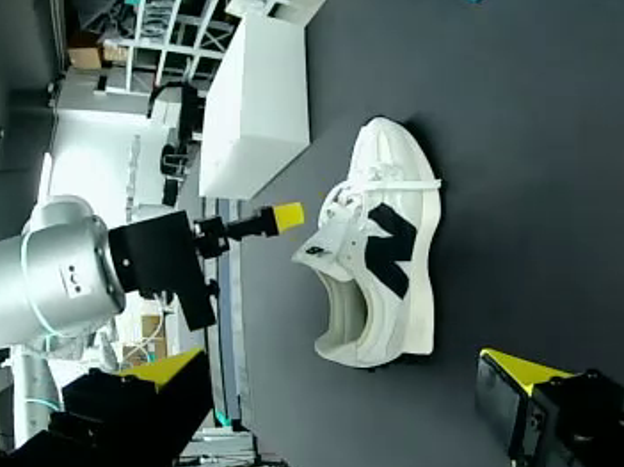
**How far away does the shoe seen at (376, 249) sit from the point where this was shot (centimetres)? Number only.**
37.3

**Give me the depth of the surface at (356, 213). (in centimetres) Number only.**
39.1

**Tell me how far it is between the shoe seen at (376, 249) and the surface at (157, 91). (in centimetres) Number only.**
418.3

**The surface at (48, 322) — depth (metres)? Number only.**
0.264

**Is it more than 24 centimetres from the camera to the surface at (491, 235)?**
Yep.

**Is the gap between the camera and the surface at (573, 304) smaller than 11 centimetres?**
Nope.

